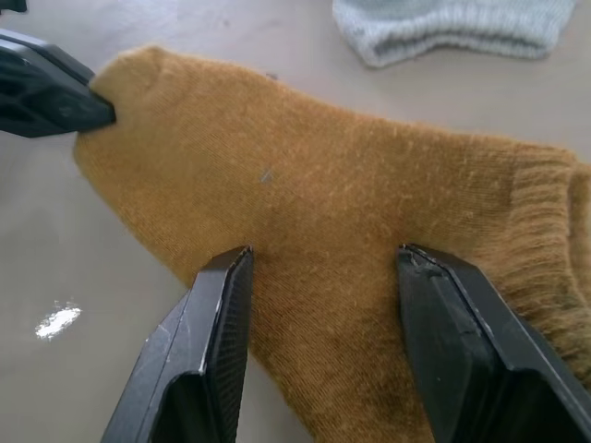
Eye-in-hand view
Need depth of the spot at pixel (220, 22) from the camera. about 19.0 centimeters
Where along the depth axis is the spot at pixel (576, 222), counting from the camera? about 8.4 centimeters
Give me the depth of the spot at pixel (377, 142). about 11.1 centimeters
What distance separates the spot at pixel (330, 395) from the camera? about 8.6 centimeters
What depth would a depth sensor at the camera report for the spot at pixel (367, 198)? about 10.3 centimeters
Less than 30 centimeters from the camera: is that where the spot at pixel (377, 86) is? yes
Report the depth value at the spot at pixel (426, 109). about 12.6 centimeters
